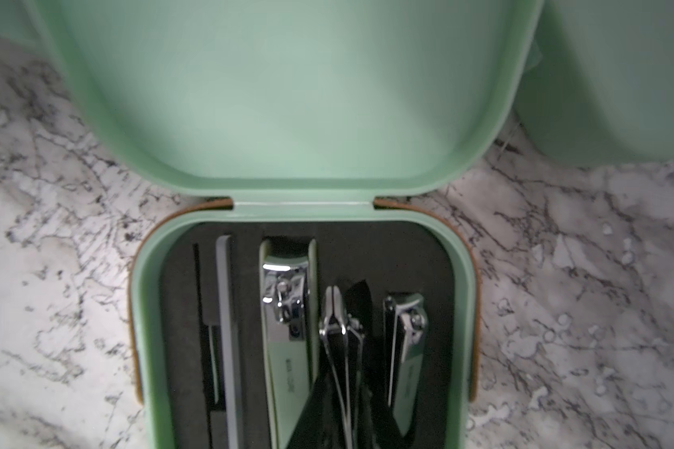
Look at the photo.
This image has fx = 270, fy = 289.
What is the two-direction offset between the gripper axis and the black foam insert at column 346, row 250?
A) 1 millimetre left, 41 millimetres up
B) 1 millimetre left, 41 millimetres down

A)

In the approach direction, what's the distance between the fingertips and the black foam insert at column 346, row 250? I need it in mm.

19 millimetres

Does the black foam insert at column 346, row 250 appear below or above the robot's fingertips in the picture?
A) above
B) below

A)

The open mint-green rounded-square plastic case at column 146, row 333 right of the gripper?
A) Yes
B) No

B)

